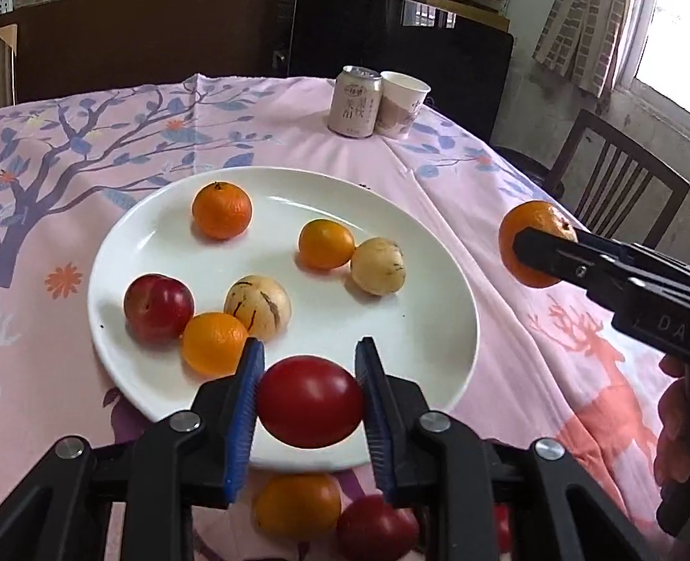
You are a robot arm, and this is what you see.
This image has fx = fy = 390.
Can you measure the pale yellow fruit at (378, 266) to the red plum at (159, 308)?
Going straight from the pale yellow fruit at (378, 266) to the red plum at (159, 308) covers 144 mm.
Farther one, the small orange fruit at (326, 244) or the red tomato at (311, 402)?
Looking at the small orange fruit at (326, 244) and the red tomato at (311, 402), the one further back is the small orange fruit.
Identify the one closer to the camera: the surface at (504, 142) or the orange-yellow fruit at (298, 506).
Comparing how far the surface at (504, 142) and the orange-yellow fruit at (298, 506) are from the camera, the nearer is the orange-yellow fruit at (298, 506).
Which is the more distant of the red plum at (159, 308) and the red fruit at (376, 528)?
Between the red fruit at (376, 528) and the red plum at (159, 308), the one that lies farther from the camera is the red plum.
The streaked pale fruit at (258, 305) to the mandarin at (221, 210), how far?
The distance of the streaked pale fruit at (258, 305) from the mandarin at (221, 210) is about 92 mm.
